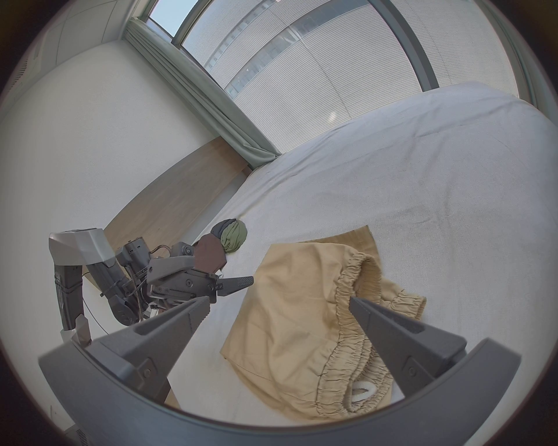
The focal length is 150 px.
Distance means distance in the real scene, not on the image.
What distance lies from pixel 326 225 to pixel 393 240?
138 mm

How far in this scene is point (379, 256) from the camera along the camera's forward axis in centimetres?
18.6

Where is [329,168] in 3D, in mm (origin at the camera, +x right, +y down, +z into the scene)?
(177, -188, 478)

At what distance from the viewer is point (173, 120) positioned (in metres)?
0.954

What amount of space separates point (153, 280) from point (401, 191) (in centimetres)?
39.5

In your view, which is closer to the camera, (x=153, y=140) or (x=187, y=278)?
(x=187, y=278)

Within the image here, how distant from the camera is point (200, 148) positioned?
3.558ft

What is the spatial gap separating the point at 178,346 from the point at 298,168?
70.0 cm

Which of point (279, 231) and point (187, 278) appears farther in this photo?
point (279, 231)

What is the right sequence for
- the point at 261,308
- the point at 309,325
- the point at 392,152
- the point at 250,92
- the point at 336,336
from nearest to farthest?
1. the point at 336,336
2. the point at 309,325
3. the point at 261,308
4. the point at 392,152
5. the point at 250,92

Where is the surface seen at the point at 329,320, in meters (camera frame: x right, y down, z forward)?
(0.063, 0.118, 0.158)

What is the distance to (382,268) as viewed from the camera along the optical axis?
6.80 inches

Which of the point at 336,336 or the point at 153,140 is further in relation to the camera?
the point at 153,140

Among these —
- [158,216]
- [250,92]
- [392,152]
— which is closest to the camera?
[392,152]

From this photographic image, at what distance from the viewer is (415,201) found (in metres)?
0.195

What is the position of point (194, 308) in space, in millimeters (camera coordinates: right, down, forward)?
(-47, 48, 72)

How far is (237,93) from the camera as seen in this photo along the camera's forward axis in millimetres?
1002

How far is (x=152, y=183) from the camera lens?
0.800 meters

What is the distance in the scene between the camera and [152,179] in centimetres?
82.5

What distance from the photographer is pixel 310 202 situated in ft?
1.327

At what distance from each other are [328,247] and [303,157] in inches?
26.51

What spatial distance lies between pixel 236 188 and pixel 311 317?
1249mm

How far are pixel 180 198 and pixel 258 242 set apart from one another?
817mm
